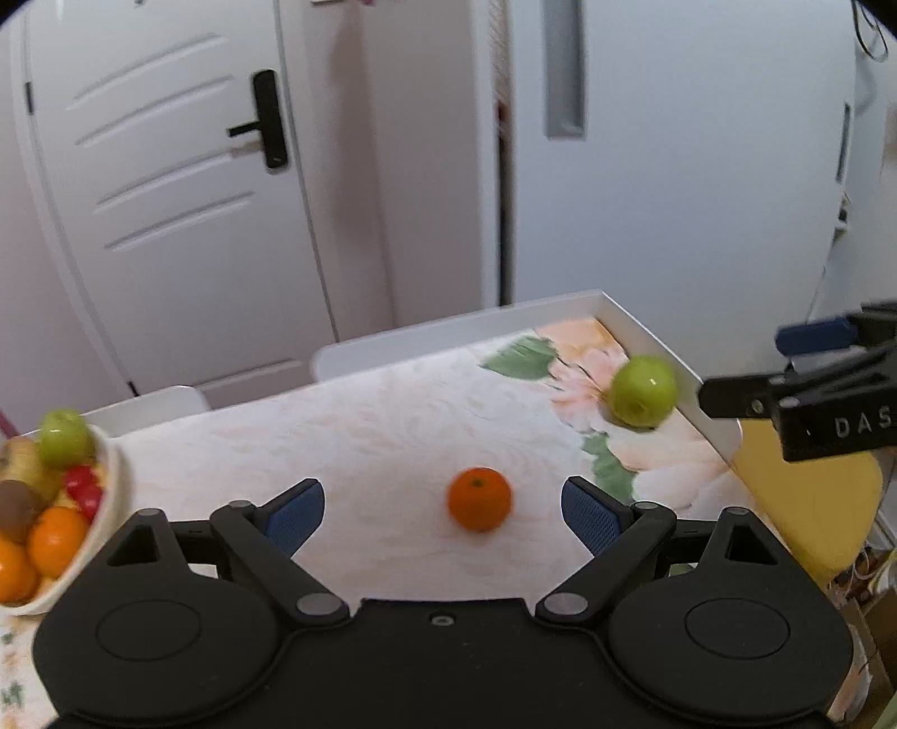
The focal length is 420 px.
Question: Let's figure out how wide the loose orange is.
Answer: About 0.038 metres

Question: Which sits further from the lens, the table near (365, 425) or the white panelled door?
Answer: The white panelled door

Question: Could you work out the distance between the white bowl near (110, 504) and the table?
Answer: About 0.211 metres

